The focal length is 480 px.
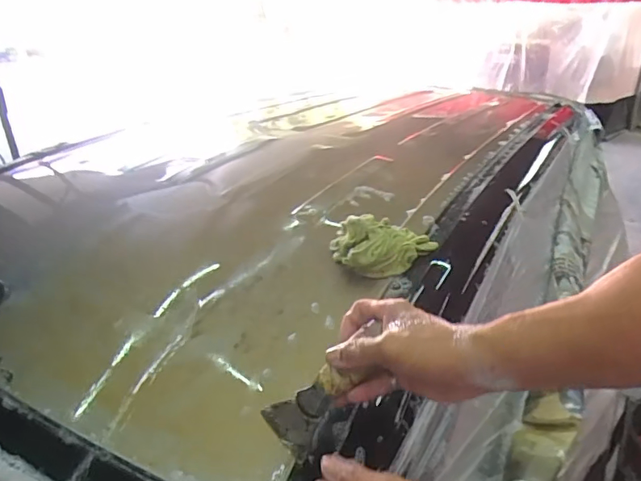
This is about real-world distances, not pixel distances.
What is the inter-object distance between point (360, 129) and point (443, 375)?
3.158ft

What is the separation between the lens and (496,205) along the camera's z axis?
855 millimetres

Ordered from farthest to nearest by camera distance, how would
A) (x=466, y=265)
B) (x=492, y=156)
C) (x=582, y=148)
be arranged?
(x=582, y=148), (x=492, y=156), (x=466, y=265)

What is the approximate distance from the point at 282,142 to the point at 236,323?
617 mm

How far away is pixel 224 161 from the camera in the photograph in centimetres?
99.4

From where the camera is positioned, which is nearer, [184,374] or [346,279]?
[184,374]

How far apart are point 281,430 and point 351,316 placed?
0.122 metres

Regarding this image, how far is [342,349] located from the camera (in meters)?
0.422

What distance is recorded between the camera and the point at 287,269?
2.225ft

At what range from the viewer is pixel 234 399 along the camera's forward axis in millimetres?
518

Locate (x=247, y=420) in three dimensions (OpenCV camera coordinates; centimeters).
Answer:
(-7.7, 18.8, 50.0)

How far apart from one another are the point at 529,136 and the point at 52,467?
4.186 ft

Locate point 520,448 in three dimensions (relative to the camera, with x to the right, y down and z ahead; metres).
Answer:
(0.261, 0.271, 0.622)

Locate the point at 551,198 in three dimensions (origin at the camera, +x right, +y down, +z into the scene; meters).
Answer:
(0.511, -0.092, 1.054)

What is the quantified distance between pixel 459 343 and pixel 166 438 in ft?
1.049

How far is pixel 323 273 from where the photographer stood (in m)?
0.671

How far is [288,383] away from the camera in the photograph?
1.737 feet

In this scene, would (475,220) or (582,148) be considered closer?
(475,220)

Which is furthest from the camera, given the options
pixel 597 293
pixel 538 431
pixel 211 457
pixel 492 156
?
pixel 492 156

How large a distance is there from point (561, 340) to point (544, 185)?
743mm

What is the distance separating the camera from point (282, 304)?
2.004 ft

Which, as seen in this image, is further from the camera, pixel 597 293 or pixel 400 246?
pixel 400 246

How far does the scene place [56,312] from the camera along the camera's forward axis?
2.158 ft
